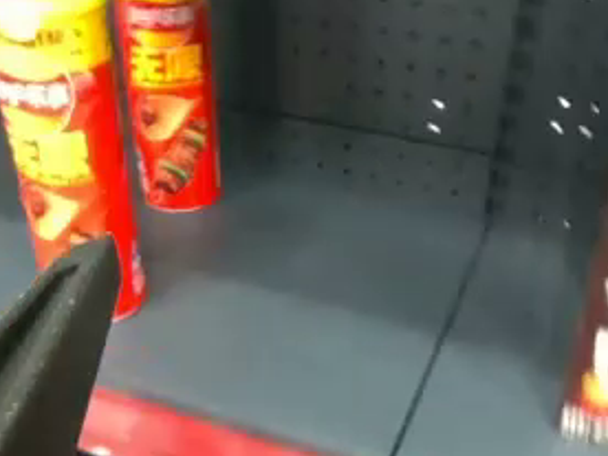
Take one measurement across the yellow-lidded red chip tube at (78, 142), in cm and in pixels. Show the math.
Real size: about 6.2 cm
Opposite edges: (11, 152), (122, 137)
Apparent size = sqrt((122 - 11)^2 + (152 - 137)^2) = 112 px
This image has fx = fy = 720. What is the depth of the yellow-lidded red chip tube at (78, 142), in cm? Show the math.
Depth = focal length * real size / apparent size = 720 * 6.2 / 112 = 39.9 cm
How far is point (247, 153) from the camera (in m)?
0.668
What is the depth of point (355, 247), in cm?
55.8
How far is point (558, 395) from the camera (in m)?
0.439
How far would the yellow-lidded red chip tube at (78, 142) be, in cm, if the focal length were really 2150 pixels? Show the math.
Depth = focal length * real size / apparent size = 2150 * 6.2 / 112 = 119.0 cm
